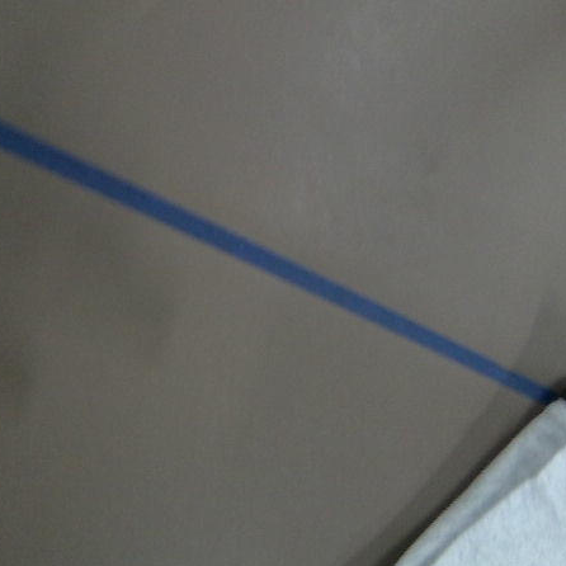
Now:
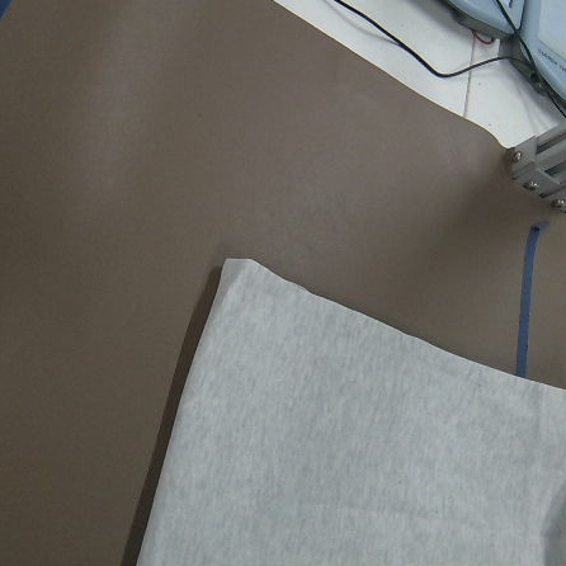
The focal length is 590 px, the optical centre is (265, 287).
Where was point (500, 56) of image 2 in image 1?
out of view
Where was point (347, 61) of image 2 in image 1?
out of view
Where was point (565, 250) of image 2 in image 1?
out of view
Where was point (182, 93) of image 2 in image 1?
out of view
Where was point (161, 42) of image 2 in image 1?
out of view
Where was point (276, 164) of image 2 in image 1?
out of view
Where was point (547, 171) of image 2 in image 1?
out of view
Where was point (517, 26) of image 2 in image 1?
out of view
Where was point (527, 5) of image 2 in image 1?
out of view
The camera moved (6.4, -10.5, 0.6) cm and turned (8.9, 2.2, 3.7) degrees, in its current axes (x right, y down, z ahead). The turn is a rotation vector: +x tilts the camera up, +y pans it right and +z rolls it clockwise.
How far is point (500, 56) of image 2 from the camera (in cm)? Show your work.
Same point in image 1: out of view, so can't triangulate
Depth: about 69.9 cm
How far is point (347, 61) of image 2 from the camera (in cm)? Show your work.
Same point in image 1: out of view, so can't triangulate
Depth: about 42.4 cm
